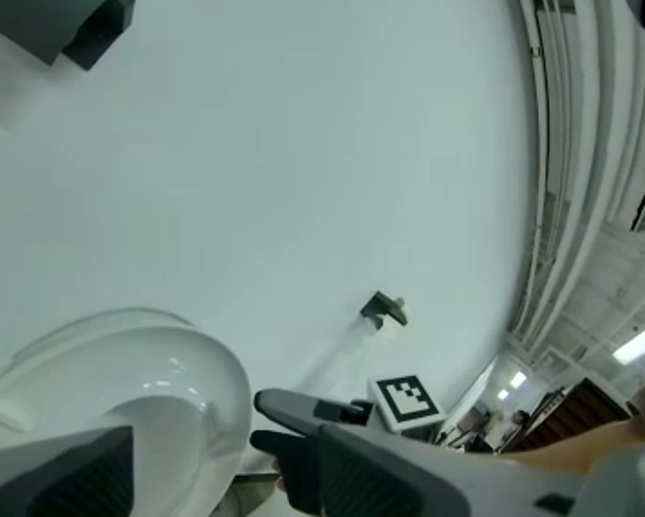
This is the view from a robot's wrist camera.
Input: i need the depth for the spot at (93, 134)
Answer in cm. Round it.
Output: 31
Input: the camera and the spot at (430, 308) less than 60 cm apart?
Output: no
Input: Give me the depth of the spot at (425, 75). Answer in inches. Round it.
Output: 29
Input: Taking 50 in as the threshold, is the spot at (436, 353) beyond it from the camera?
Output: yes
